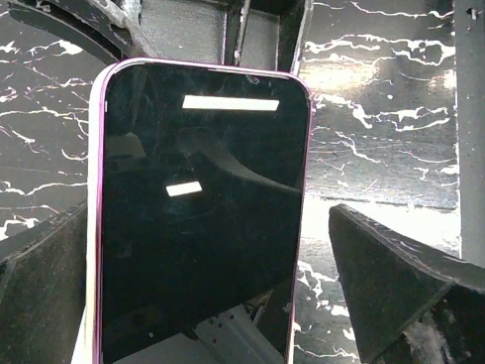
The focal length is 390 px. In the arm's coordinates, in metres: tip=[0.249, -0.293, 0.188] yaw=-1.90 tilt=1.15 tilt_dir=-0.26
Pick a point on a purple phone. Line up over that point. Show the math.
Purple phone: pixel (203, 239)
Going straight down, the gripper lands at: (217, 213)
Gap right in the image: about -0.002 m
Gap up in the image: about -0.011 m
Image right, in the arm's axes = (cos(yaw), sin(yaw)) = (cos(-1.90), sin(-1.90)) = (-0.323, -0.946)
Image up, in the arm's axes = (-sin(yaw), cos(yaw)) = (0.946, -0.323)
Move = gap right * image right + gap up * image up = -0.002 * (-0.323, -0.946) + (-0.011) * (0.946, -0.323) = (-0.010, 0.005) m
New position = tip + move = (0.249, -0.293) + (-0.010, 0.005) = (0.239, -0.288) m
Distance to move = sqrt((-0.010)^2 + 0.005^2) = 0.011 m
Lined up already (within 0.02 m)? 0.011 < 0.02, so yes
